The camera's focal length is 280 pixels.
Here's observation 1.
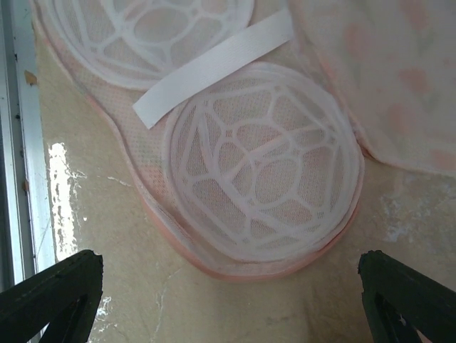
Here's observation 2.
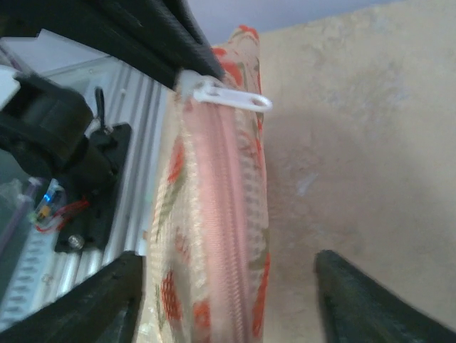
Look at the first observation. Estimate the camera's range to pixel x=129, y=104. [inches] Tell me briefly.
Approximately 8.7 inches.

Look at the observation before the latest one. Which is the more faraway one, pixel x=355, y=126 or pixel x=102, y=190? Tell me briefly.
My answer is pixel x=355, y=126.

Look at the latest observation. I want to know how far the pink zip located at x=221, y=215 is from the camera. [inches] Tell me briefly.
Around 2.6 inches.

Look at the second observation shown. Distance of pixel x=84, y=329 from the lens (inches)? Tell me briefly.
Roughly 2.4 inches from the viewpoint.

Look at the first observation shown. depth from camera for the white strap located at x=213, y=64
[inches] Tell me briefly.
I'd estimate 8.8 inches.

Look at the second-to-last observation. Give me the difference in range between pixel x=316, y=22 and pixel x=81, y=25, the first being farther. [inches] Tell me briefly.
1.5 inches.

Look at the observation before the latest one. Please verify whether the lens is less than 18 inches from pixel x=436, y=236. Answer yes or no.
yes

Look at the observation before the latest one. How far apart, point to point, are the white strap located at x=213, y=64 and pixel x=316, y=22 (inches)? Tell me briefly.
Close to 4.6 inches.

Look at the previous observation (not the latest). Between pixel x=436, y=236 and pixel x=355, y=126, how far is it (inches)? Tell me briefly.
Approximately 4.9 inches.

